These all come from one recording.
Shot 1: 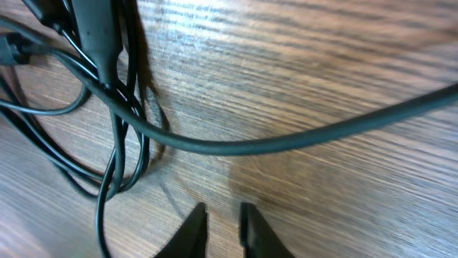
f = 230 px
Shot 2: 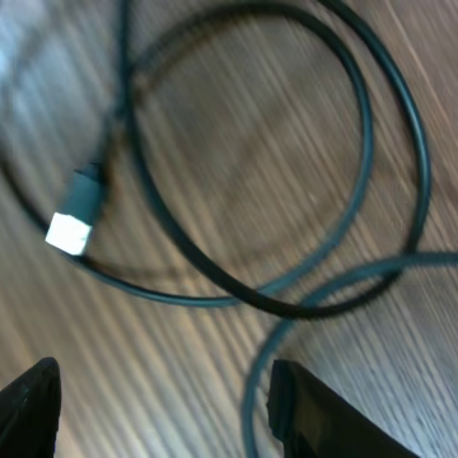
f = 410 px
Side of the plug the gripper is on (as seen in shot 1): right
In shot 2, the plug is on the left.
